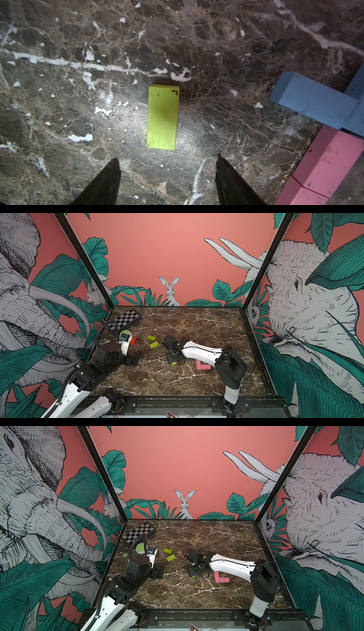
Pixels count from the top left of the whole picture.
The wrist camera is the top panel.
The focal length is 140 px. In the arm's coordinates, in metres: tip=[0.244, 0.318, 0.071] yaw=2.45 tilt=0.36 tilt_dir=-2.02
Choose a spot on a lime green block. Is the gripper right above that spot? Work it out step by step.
Lime green block: pixel (162, 117)
Where the gripper would land: (171, 135)
Error right in the picture ~ -0.008 m
Error up in the picture ~ 0.018 m
Picture right, in the arm's axes = (cos(yaw), sin(yaw)) = (cos(2.45), sin(2.45)) = (-0.770, 0.638)
Picture up, in the arm's axes = (-sin(yaw), cos(yaw)) = (-0.638, -0.770)
Move = error right * picture right + error up * picture up = -0.008 * (-0.770, 0.638) + 0.018 * (-0.638, -0.770) = (-0.005, -0.019) m
Target = tip + move = (0.244, 0.318) + (-0.005, -0.019) = (0.239, 0.299) m
Length of the move = sqrt((-0.005)**2 + (-0.019)**2) = 0.01965 m
Lined up (within 0.02 m)? 0.01965 < 0.02, so yes
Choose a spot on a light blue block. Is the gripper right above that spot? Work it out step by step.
Light blue block: pixel (311, 102)
Where the gripper would land: (171, 135)
Error right in the picture ~ 0.125 m
Error up in the picture ~ 0.035 m
Picture right, in the arm's axes = (cos(yaw), sin(yaw)) = (cos(2.45), sin(2.45)) = (-0.770, 0.638)
Picture up, in the arm's axes = (-sin(yaw), cos(yaw)) = (-0.638, -0.770)
Move = error right * picture right + error up * picture up = 0.125 * (-0.770, 0.638) + 0.035 * (-0.638, -0.770) = (-0.119, 0.053) m
Target = tip + move = (0.244, 0.318) + (-0.119, 0.053) = (0.125, 0.371) m
Length of the move = sqrt((-0.119)**2 + 0.053**2) = 0.130 m
Lined up (within 0.02 m)? 0.130 >= 0.02, so no
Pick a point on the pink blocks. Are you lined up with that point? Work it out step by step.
Pink blocks: pixel (328, 157)
Where the gripper would land: (171, 135)
Error right in the picture ~ 0.149 m
Error up in the picture ~ -0.014 m
Picture right, in the arm's axes = (cos(yaw), sin(yaw)) = (cos(2.45), sin(2.45)) = (-0.770, 0.638)
Picture up, in the arm's axes = (-sin(yaw), cos(yaw)) = (-0.638, -0.770)
Move = error right * picture right + error up * picture up = 0.149 * (-0.770, 0.638) + (-0.014) * (-0.638, -0.770) = (-0.106, 0.106) m
Target = tip + move = (0.244, 0.318) + (-0.106, 0.106) = (0.138, 0.424) m
Length of the move = sqrt((-0.106)**2 + 0.106**2) = 0.150 m
Lined up (within 0.02 m)? 0.150 >= 0.02, so no
